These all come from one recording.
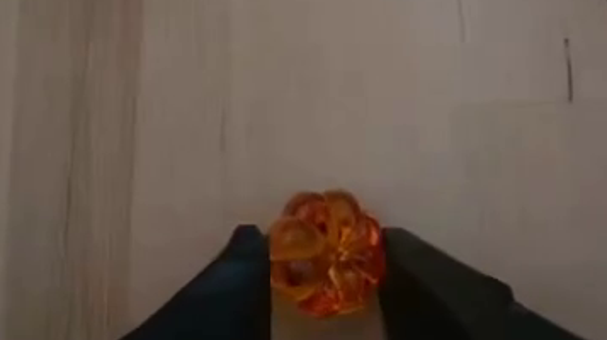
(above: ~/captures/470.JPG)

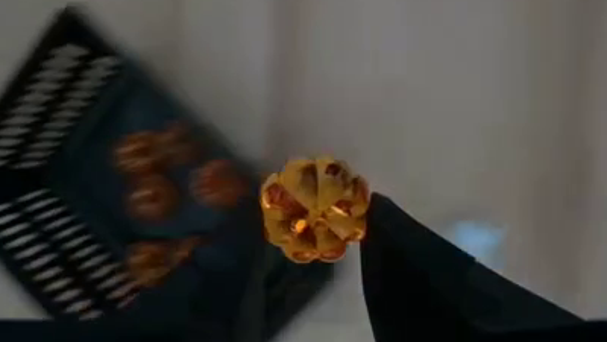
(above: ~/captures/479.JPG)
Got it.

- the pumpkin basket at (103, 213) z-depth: 255 mm
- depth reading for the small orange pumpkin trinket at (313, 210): 99 mm
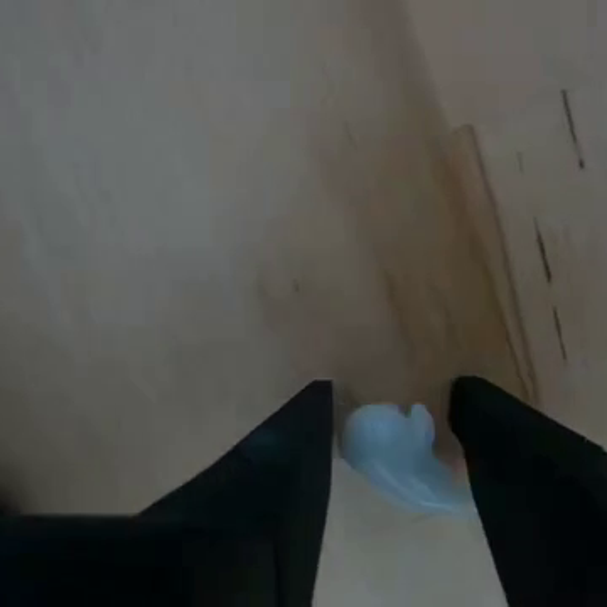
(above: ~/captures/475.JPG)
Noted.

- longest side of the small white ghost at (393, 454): 26 mm
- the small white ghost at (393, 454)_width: 14 mm
